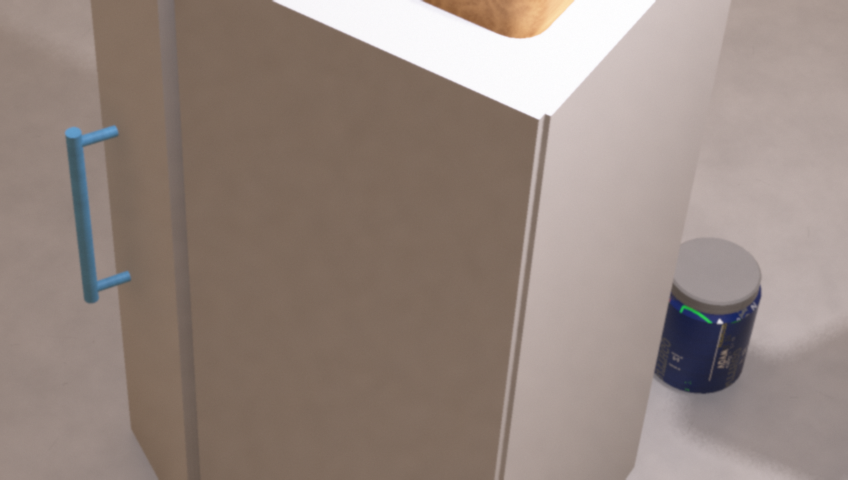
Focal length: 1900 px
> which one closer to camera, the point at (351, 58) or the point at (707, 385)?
point at (351, 58)
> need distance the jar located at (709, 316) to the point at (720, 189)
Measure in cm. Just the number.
28
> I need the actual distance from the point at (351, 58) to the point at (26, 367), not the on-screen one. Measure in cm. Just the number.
66
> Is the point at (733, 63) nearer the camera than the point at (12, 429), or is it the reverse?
point at (12, 429)
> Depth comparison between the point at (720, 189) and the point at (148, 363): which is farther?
point at (720, 189)
